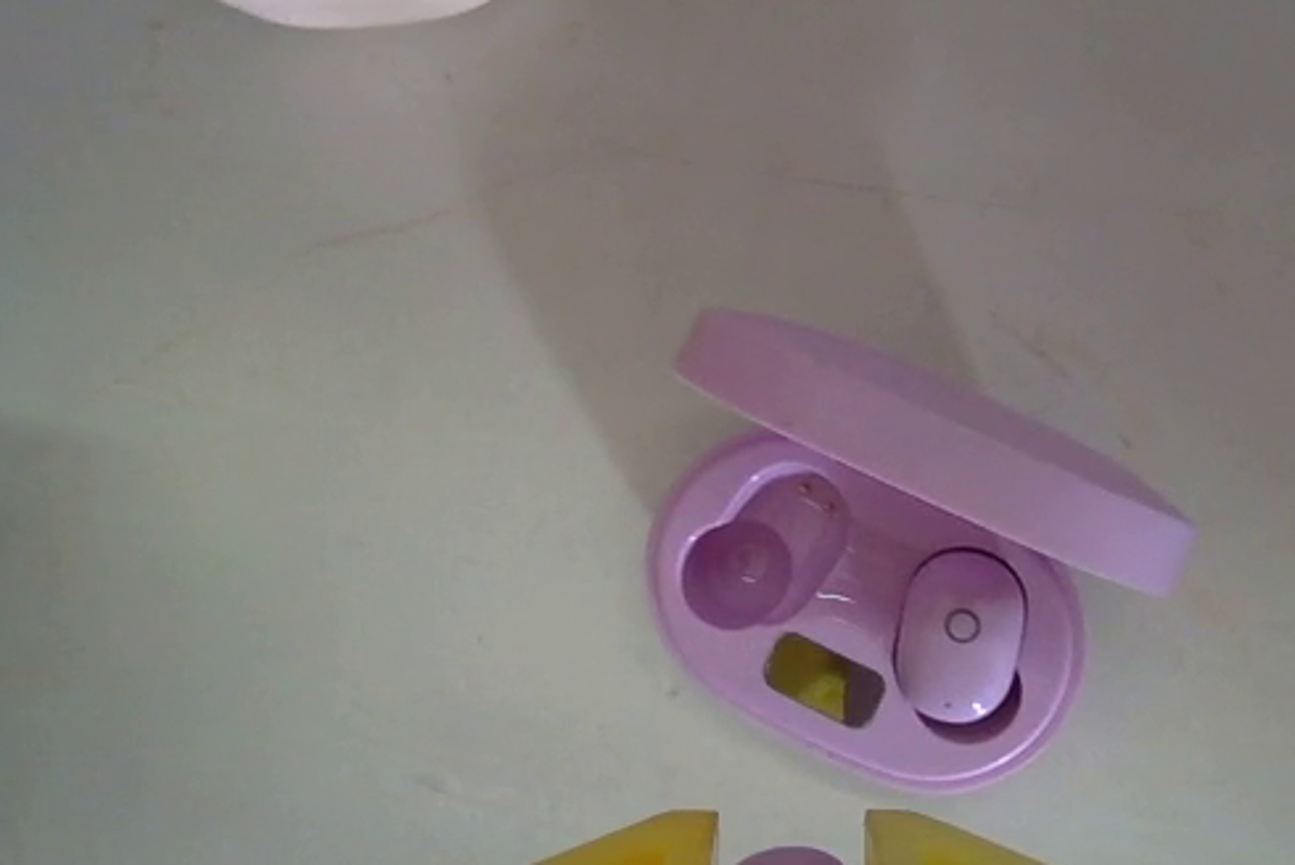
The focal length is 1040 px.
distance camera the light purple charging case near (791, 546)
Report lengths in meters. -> Depth: 0.139 m.
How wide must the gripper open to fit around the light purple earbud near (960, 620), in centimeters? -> 1.5 cm or so.
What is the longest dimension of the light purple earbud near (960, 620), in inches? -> My estimate is 0.8 in.
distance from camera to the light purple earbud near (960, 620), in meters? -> About 0.128 m.
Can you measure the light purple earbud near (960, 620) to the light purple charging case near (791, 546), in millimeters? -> About 25 mm.
